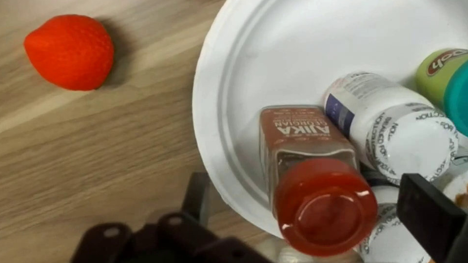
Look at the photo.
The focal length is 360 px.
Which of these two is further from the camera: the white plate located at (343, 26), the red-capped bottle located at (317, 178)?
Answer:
The white plate
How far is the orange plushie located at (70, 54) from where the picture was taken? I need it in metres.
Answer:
About 0.19 metres
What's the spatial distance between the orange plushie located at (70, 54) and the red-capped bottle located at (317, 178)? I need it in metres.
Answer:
About 0.14 metres
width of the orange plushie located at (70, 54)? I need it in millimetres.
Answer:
About 44 millimetres
